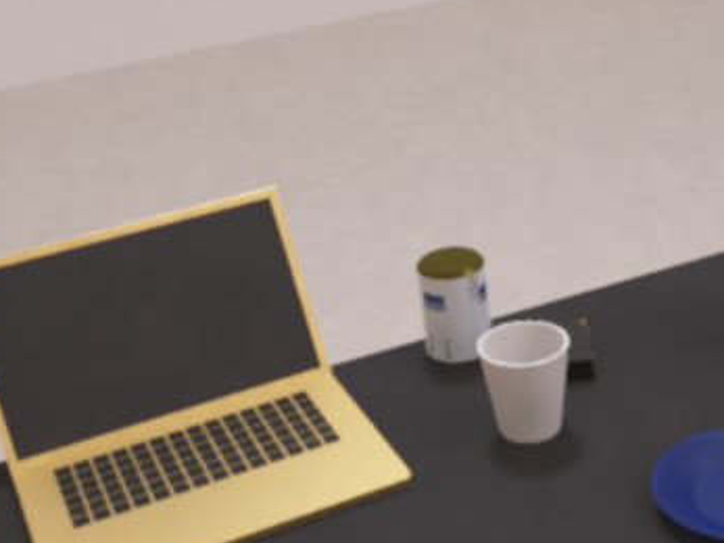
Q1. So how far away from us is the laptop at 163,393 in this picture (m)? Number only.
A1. 1.4

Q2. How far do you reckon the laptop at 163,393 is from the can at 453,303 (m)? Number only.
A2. 0.3

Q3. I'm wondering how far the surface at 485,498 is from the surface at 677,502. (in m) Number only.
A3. 0.2

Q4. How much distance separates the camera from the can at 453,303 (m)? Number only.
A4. 1.4

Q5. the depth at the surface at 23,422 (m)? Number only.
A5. 1.3

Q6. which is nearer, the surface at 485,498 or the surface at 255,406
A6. surface at 485,498

